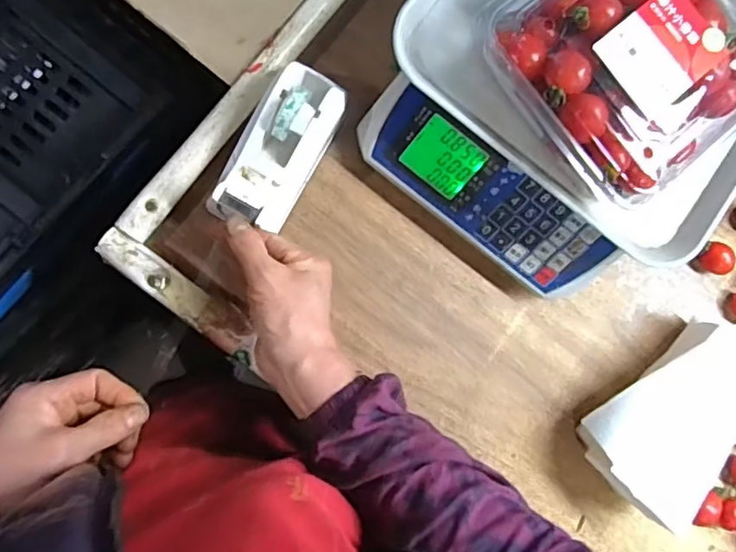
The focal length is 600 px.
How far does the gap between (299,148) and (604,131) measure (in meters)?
0.22

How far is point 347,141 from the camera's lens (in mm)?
520

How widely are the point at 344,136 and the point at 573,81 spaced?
8.32 inches

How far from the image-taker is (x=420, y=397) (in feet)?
1.76

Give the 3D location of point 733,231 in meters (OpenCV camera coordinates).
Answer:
(0.356, -0.044, 0.567)

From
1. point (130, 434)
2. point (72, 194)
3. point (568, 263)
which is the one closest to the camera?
point (130, 434)

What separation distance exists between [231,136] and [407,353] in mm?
238

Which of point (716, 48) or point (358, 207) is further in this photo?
point (358, 207)

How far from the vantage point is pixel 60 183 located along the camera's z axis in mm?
548

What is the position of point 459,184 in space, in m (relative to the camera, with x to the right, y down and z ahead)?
(0.076, -0.076, 0.484)

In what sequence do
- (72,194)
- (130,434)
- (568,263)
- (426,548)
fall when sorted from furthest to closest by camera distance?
(72,194) > (568,263) > (130,434) > (426,548)

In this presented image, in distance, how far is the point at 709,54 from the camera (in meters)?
0.38

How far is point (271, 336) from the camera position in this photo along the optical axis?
15.83 inches

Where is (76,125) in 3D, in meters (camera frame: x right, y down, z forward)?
(-0.272, -0.142, 0.557)

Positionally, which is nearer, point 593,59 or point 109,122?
point 593,59

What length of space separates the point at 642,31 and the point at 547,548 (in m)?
0.32

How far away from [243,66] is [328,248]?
0.17 m

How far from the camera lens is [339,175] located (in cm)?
52.0

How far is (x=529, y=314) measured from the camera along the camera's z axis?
0.54 m

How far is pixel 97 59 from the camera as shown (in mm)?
558

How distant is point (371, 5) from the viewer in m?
0.53

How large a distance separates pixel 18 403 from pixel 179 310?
0.13m

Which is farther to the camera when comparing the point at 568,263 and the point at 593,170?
the point at 568,263
